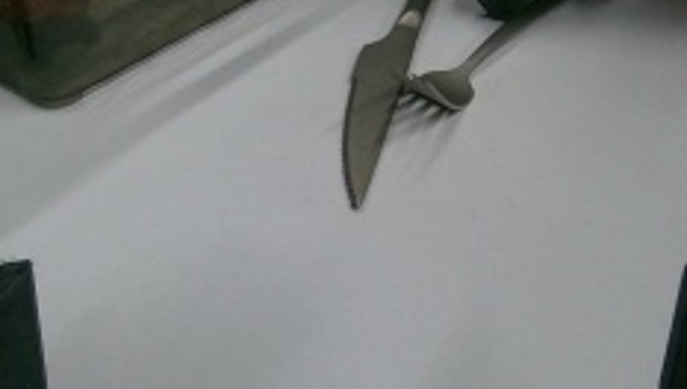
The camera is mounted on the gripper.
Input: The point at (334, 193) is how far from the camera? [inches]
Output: 8.2 in
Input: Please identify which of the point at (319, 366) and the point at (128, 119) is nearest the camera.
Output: The point at (319, 366)
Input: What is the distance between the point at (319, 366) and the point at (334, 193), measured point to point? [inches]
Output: 2.6 in
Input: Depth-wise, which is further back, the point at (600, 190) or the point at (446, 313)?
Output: The point at (600, 190)
